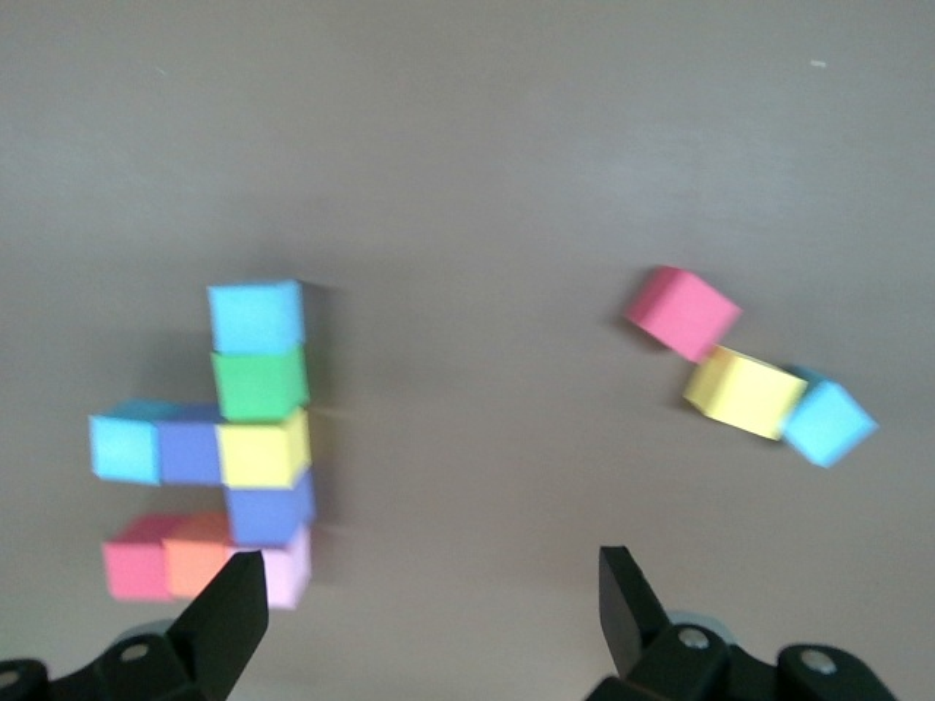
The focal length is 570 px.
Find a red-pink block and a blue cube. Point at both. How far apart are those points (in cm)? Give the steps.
Red-pink block: at (680, 310), depth ≈ 48.6 cm
Blue cube: at (257, 320), depth ≈ 49.4 cm
Offset across the image ≈ 36.7 cm
Depth offset = 49.4 - 48.6 = 0.8 cm
Total distance = sqrt(offset across the image^2 + depth offset^2) = sqrt(36.7^2 + 0.8^2) = 36.7 cm
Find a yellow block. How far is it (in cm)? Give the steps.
Pixel: (738, 390)
Opposite edges: (731, 424), (757, 361)
Size in pixels = sqrt((757 - 731)^2 + (424 - 361)^2) = 68 px
Real size ≈ 6.1 cm
Distance = focal length * real size / size in pixels = 570 * 6.1 / 68 = 51.1 cm
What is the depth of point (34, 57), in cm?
51.2
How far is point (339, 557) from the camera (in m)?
0.62
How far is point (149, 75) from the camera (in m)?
0.51
